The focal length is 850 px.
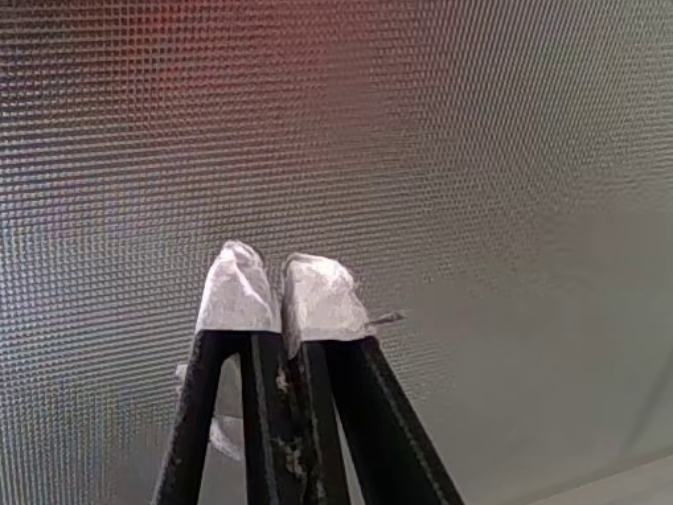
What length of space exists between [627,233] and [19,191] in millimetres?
227

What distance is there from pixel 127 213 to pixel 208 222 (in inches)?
1.00

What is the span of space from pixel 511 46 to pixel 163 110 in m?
0.111

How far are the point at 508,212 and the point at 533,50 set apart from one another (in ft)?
0.190

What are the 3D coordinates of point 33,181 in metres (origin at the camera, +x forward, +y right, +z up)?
(0.222, -0.082, 0.019)

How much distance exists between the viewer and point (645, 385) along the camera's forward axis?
393mm

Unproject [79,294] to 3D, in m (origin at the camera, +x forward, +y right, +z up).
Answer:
(0.235, -0.074, -0.012)

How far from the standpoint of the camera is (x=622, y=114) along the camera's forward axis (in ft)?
1.009

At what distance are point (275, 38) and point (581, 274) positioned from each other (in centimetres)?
16.9

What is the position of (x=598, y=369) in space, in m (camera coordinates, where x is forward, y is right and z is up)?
(0.376, 0.108, -0.050)

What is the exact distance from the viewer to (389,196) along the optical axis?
0.282m

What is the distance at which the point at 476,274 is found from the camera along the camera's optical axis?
31.9 cm

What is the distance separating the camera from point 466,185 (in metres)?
0.296

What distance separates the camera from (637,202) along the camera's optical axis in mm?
334

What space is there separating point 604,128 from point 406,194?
0.075 m

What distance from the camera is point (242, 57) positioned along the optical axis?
0.230 meters

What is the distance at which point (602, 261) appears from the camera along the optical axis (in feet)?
1.129

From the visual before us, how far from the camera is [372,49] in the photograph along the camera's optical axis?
0.248 meters
